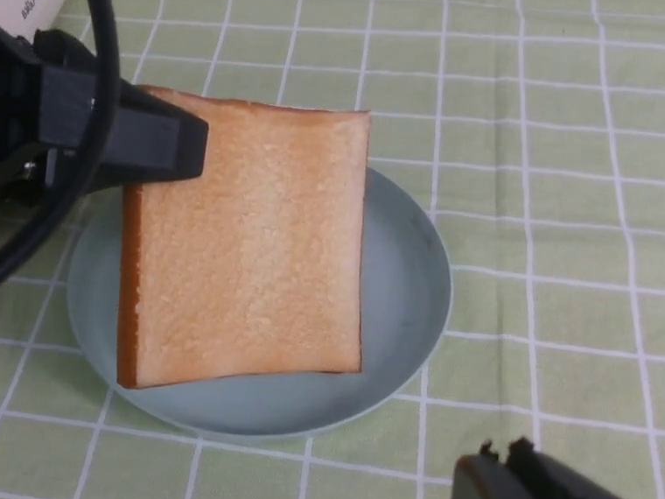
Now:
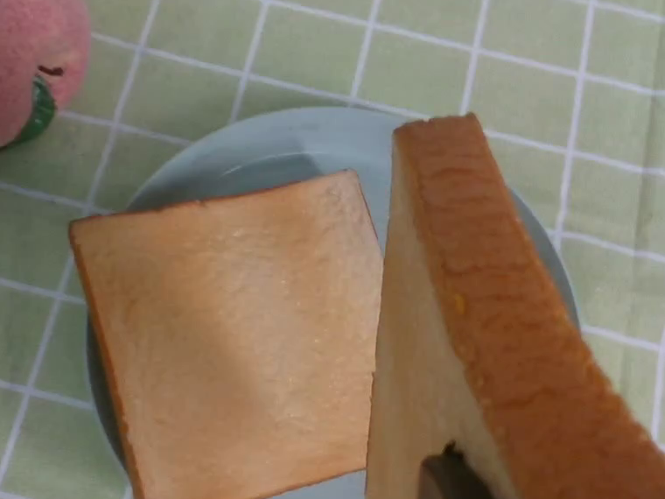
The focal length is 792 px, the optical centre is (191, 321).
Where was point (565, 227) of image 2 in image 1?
[437, 207]
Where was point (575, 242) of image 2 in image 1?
[446, 215]
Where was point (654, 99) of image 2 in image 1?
[497, 125]
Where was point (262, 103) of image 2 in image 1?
hidden
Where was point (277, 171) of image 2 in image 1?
hidden
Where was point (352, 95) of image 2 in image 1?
hidden
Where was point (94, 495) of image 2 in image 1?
[79, 408]
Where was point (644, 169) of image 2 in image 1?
[496, 167]
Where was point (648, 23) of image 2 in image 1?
[488, 83]
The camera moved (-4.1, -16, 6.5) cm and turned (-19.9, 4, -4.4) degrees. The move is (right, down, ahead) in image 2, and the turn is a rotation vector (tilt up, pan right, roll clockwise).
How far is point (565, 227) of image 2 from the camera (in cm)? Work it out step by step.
In image 1: (437, 207)
Lens distortion: small
Corrected for the turn = (437, 207) rotated by (19.9, -4, 4.4) degrees = (422, -75)
Parallax in y = -75 - 227 = -302 px
Pixels from centre = -75 - 321 = -396 px
Depth = (focal length * move down - pixels from centre * move ahead) / parallax = (792 * (-16) - (-396) * 6.5) / (-302) = (-12672 - (-2574)) / (-302) = -10098 / (-302) = 33.4 cm
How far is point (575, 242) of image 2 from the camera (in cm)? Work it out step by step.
In image 1: (446, 215)
Lens distortion: small
Corrected for the turn = (446, 215) rotated by (19.9, -4, 4.4) degrees = (430, -65)
Parallax in y = -65 - 242 = -307 px
Pixels from centre = -65 - 321 = -386 px
Depth = (focal length * move down - pixels from centre * move ahead) / parallax = (792 * (-16) - (-386) * 6.5) / (-307) = (-12672 - (-2509)) / (-307) = -10163 / (-307) = 33.1 cm
